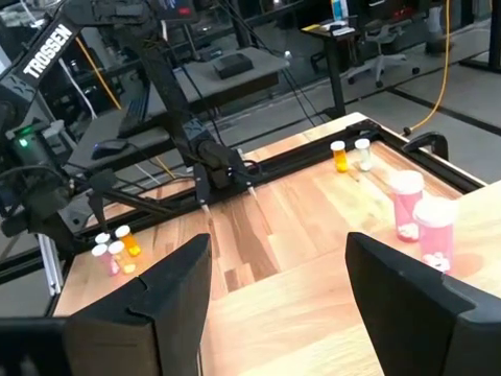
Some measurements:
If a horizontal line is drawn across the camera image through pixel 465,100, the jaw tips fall below it.
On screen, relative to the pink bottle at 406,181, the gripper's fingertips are lower.
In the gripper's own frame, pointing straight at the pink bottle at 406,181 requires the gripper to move down.
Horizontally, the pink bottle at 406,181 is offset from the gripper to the right.
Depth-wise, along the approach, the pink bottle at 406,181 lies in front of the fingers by 16.4 cm.
